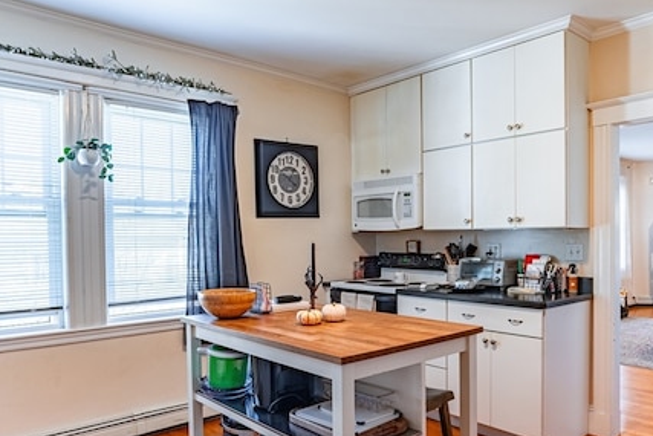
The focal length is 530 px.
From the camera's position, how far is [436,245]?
438 centimetres

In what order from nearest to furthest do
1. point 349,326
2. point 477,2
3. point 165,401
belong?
point 349,326 → point 477,2 → point 165,401

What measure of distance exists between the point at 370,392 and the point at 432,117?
2.37m

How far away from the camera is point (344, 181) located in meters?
4.66

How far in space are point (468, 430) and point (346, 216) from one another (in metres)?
2.67

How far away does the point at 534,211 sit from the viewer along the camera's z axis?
10.7 feet

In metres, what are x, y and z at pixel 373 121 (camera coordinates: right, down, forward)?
(0.41, -0.80, 4.49)

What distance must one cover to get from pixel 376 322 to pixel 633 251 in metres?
7.88

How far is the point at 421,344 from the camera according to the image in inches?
77.6

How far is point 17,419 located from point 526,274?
322 centimetres

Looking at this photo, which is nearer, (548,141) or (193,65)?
(548,141)

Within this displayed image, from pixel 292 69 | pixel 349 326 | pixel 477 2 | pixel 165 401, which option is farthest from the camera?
pixel 292 69

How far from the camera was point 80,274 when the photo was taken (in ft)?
11.0

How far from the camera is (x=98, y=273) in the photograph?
3.41 metres

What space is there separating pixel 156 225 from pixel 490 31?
2.53 meters

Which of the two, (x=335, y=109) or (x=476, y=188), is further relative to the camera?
(x=335, y=109)

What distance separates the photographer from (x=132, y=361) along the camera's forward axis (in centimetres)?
349

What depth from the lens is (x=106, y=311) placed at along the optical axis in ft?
11.2

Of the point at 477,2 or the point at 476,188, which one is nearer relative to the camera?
the point at 477,2

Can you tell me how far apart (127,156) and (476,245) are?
2578 millimetres

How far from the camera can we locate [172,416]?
141 inches

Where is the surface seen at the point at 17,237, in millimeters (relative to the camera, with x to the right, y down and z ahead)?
(-1755, 121, 3180)

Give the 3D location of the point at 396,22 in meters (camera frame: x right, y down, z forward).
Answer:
(0.43, -1.18, 3.27)
